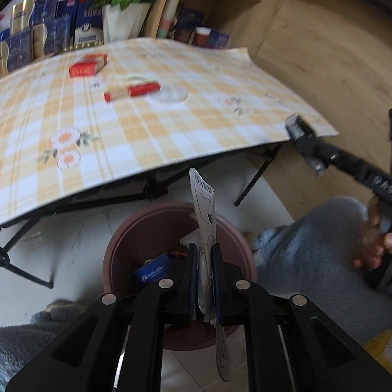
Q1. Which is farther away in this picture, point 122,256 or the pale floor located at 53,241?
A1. pale floor located at 53,241

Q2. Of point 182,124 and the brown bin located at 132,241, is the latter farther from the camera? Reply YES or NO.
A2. YES

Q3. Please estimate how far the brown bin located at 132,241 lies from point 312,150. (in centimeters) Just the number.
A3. 32.0

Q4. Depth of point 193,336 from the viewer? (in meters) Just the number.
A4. 0.256

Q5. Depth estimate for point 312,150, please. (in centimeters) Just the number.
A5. 14.9

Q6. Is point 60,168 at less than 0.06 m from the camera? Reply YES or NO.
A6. NO

